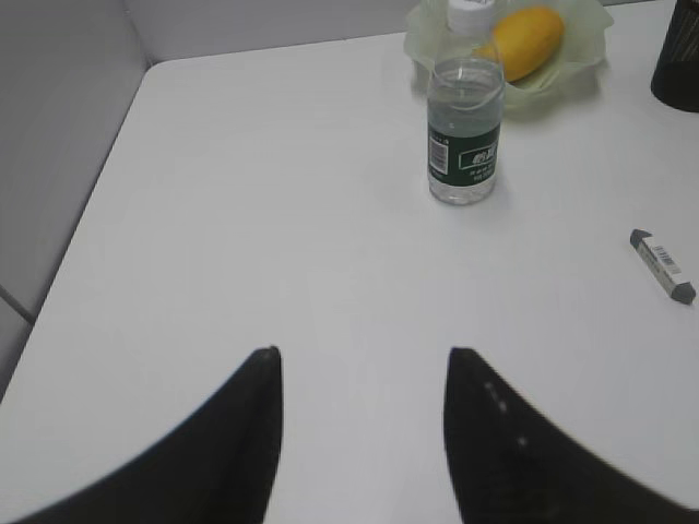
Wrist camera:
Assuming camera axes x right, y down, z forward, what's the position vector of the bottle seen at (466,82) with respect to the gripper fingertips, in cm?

(8.3, -15.2, 27.4)

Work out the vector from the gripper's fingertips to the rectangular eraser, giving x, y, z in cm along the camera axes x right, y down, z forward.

(22.2, -2.5, 27.7)

